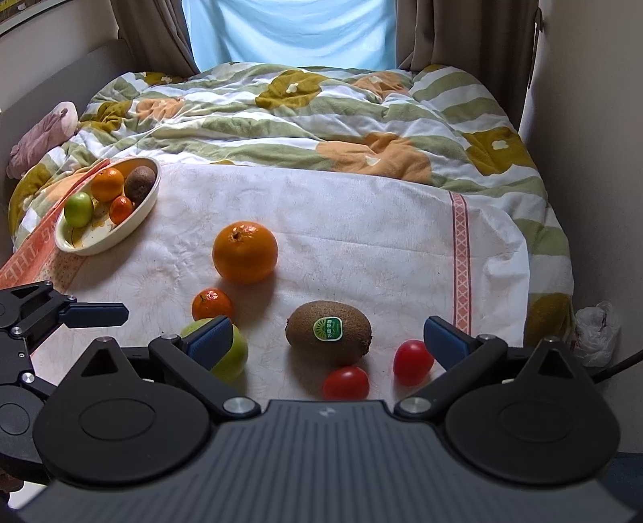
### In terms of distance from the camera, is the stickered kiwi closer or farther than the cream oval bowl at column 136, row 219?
closer

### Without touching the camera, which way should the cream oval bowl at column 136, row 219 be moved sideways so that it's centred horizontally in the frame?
right

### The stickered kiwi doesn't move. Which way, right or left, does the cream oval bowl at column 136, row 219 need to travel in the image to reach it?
right

